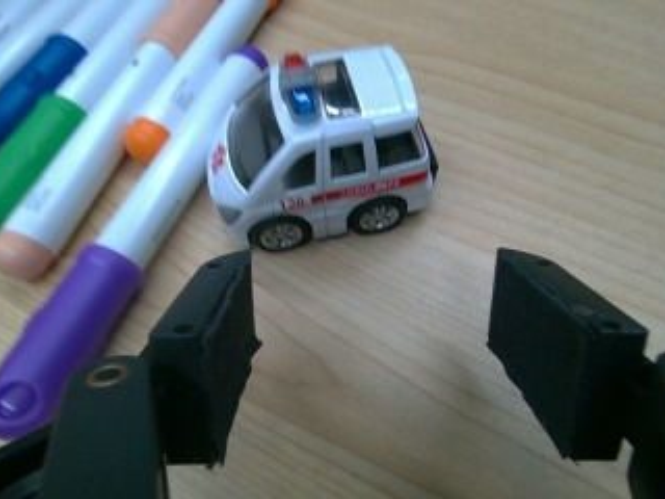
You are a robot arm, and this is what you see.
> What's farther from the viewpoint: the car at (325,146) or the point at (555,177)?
the point at (555,177)
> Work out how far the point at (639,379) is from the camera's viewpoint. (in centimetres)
about 6.5 cm
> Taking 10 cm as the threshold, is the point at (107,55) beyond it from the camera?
yes
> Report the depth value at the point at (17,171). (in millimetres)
about 129 mm
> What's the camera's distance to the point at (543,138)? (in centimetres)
about 15.5 cm
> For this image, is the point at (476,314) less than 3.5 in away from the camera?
no
